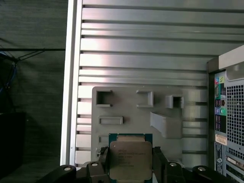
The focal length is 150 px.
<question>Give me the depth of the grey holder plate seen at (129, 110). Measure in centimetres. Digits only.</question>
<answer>36.4</answer>
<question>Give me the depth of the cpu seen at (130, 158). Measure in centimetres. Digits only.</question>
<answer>15.0</answer>
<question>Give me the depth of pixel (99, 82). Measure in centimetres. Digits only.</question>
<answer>37.5</answer>
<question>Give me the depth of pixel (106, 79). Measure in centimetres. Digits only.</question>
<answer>37.5</answer>
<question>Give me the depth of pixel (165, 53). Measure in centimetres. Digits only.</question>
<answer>37.7</answer>
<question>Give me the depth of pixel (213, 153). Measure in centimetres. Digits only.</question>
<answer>34.8</answer>
